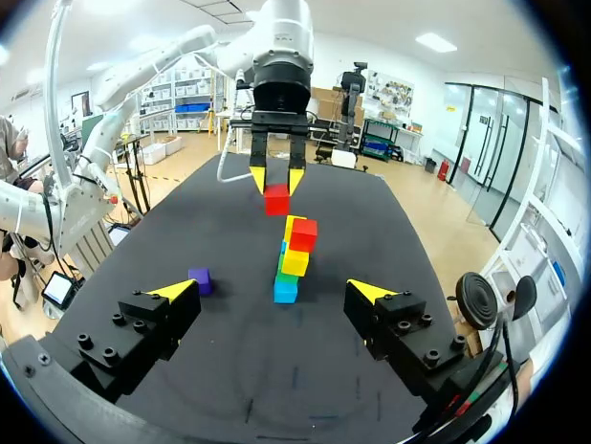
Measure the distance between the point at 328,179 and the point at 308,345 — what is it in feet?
1.751

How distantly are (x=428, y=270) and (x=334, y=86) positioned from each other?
4.235 metres

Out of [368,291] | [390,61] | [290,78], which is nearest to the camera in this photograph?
[368,291]

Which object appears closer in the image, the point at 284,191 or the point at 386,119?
the point at 284,191

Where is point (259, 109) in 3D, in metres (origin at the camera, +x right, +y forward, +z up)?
(-0.046, 0.236, 0.149)

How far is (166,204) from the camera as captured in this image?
43.5cm

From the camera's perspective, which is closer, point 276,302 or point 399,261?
point 276,302

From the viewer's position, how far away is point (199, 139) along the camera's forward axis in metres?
3.442

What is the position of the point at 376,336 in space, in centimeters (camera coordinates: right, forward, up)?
(3.4, 6.9, -4.7)

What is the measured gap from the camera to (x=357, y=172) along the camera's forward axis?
0.755 meters

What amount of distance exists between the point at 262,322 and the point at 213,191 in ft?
1.245

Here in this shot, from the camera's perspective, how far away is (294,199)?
531 mm

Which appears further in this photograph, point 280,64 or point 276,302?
point 276,302

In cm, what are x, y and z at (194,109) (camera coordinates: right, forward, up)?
(-219.7, 356.4, 248.5)

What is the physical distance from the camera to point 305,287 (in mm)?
316

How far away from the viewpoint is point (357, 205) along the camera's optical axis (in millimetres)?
549

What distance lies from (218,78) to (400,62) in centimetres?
405.2

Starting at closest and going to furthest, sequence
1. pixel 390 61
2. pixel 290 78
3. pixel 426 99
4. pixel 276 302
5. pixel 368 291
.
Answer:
pixel 368 291 → pixel 290 78 → pixel 276 302 → pixel 390 61 → pixel 426 99

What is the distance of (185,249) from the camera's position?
0.336 m

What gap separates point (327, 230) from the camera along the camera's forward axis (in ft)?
1.461

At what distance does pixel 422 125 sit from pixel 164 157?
17.801ft

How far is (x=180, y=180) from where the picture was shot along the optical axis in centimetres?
205.7

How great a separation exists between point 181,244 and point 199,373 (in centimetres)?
24.6
